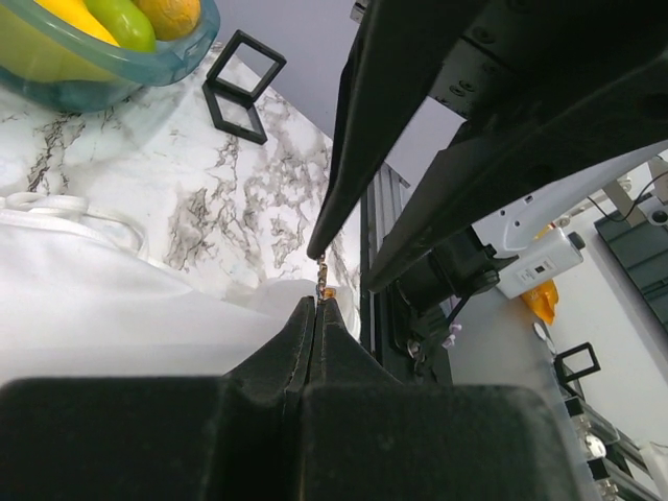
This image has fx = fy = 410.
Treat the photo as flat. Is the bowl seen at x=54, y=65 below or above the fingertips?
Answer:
Above
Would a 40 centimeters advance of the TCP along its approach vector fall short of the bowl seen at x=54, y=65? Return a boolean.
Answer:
False
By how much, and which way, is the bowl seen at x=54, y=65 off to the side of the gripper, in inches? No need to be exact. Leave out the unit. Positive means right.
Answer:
-7
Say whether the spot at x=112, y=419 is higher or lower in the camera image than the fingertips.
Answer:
Lower
